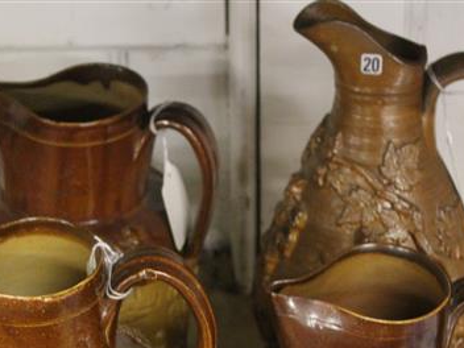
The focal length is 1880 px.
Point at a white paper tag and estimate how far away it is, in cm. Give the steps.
Location: (175, 199)
Edges: (164, 136), (181, 248)
Span in the image = √((181 − 164)² + (248 − 136)²) = 113 px
Real span ≈ 6.4 cm
Depth = focal length × real span ÷ span in the image = 1880 × 6.4 ÷ 113 = 106.5 cm
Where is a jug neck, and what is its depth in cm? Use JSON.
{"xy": [20, 322], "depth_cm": 88.3}
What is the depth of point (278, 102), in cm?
123.0
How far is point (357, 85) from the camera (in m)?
1.019
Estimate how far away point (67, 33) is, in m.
1.212
